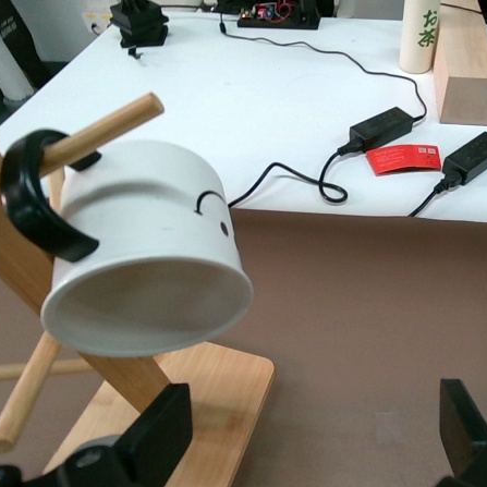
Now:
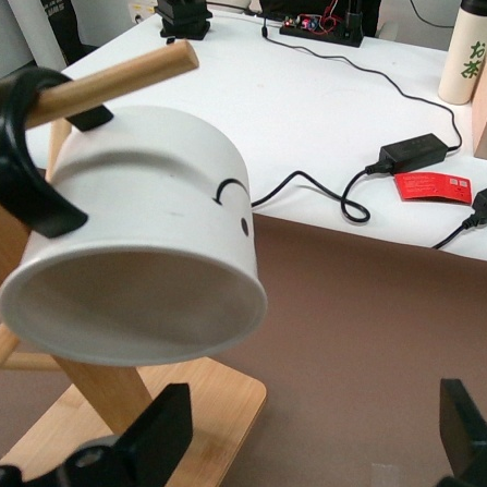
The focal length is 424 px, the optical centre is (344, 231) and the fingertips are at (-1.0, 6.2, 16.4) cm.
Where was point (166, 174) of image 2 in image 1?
[153, 197]
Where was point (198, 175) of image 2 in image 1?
[179, 194]
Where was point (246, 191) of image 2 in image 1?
[222, 198]
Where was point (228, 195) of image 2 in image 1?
[206, 206]
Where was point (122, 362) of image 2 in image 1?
[144, 353]
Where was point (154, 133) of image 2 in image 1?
[137, 164]
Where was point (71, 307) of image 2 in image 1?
[96, 315]
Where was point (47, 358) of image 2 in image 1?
[80, 362]
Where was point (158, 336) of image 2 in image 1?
[169, 327]
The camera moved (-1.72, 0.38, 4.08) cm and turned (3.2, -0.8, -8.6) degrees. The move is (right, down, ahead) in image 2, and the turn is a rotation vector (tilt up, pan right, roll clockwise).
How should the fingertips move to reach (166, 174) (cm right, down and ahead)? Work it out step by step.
In image 1: (153, 197)
Lens distortion: small
Without the rotation = (153, 197) rotated by (-3.2, 0.8, 8.6) degrees = (166, 193)
Disparity in y = 193 − 174 = 19 px
Pixels from centre = 193 − 231 = -38 px
Depth = (focal length × move down − pixels from centre × move ahead) ÷ disparity = (424 × 0.38 − (-38) × 4.08) ÷ 19 = (161.12 − (-155.04)) ÷ 19 = 316.16 ÷ 19 = 16.6 cm
Right of the camera = (x − centre x) × depth ÷ focal length = (166 − 344) × 16.6 ÷ 424 = -7.0 cm
Down from the camera = (y − centre y) × depth ÷ focal length = (174 − 231) × 16.6 ÷ 424 = -2.2 cm
From the fingertips = (right, down, depth) − fingertips = (-7.0, -2.2, 16.6) − (-1.0, 6.2, 16.4) = (-6.0, -8.4, 0.2) cm
Between the fingers? no
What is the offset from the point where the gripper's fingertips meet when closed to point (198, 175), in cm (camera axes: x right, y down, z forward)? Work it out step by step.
In image 1: (179, 194)
Lens distortion: small
Without the rotation = (179, 194) rotated by (-3.2, 0.8, 8.6) degrees = (192, 194)
Disparity in y = 194 − 175 = 19 px
Pixels from centre = 194 − 231 = -37 px
Depth = (focal length × move down − pixels from centre × move ahead) ÷ disparity = (424 × 0.38 − (-37) × 4.08) ÷ 19 = (161.12 − (-150.96)) ÷ 19 = 312.08 ÷ 19 = 16.4 cm
Right of the camera = (x − centre x) × depth ÷ focal length = (198 − 344) × 16.4 ÷ 424 = -5.6 cm
Down from the camera = (y − centre y) × depth ÷ focal length = (175 − 231) × 16.4 ÷ 424 = -2.2 cm
From the fingertips = (right, down, depth) − fingertips = (-5.6, -2.2, 16.4) − (-1.0, 6.2, 16.4) = (-4.6, -8.4, 0.0) cm
Between the fingers? no
